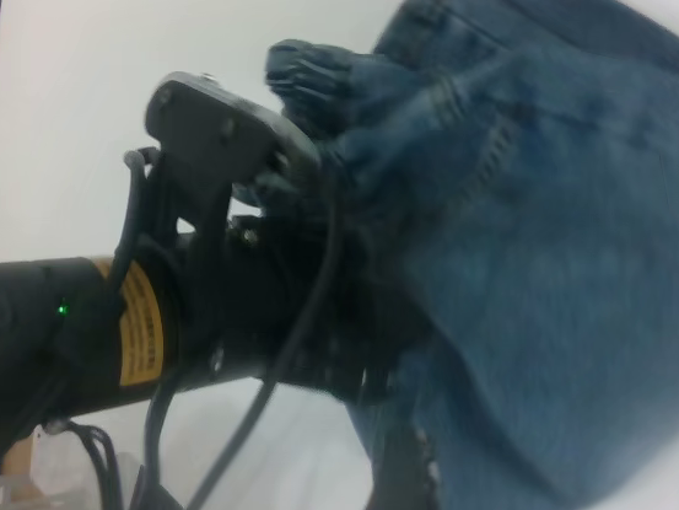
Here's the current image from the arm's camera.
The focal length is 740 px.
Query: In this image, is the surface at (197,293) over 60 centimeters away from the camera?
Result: No.
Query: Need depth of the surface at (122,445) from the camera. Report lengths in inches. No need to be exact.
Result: 25 inches.
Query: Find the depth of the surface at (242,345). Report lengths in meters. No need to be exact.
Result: 0.28 meters.
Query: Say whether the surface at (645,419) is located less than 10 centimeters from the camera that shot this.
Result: No.
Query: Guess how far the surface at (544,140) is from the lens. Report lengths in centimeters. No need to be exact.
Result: 31 centimeters.
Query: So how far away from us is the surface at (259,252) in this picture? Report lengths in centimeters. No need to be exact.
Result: 29 centimeters.
